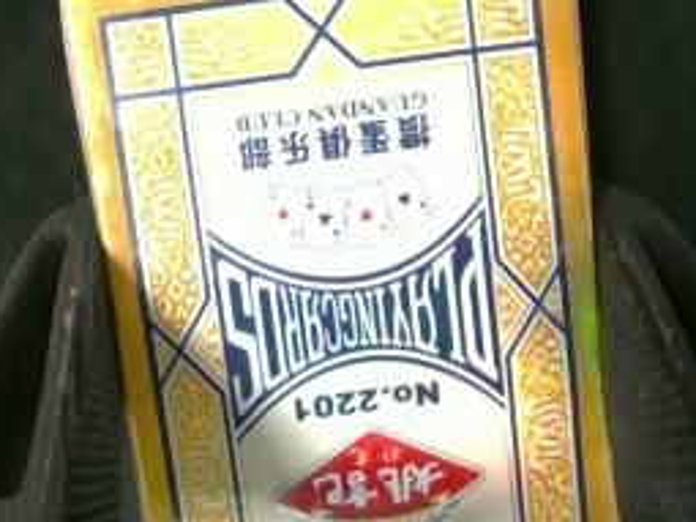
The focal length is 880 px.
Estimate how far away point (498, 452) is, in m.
0.12
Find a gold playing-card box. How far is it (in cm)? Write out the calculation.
Pixel: (334, 110)
Endpoints: (122, 356), (593, 291)
Span in pixels = √((593 - 122)² + (356 - 291)²) = 475 px
Physical span ≈ 6.2 cm
Distance = focal length × physical span / span in pixels = 880 × 6.2 / 475 = 11.5 cm
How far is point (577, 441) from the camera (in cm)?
11.7
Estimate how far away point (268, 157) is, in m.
0.11
